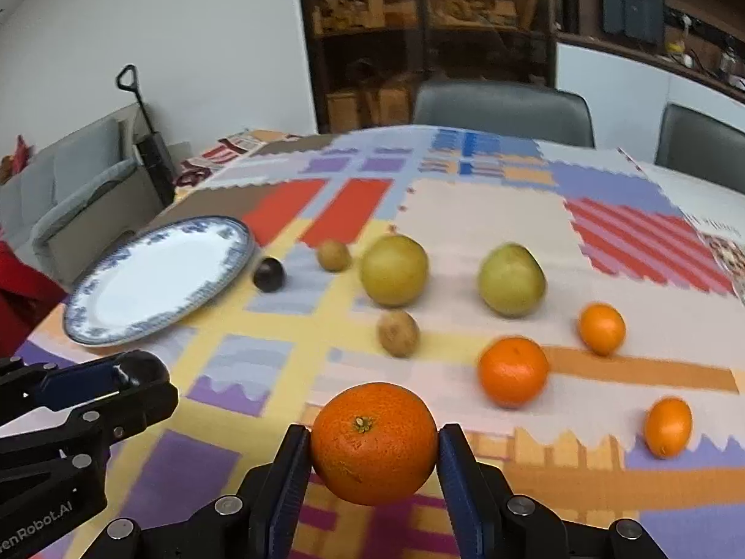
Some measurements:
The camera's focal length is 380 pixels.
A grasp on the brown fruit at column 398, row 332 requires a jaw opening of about 2.6 centimetres.
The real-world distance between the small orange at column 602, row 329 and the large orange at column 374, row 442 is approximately 18.4 centimetres.
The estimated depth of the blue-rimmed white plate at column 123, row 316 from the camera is 29.4 centimetres.
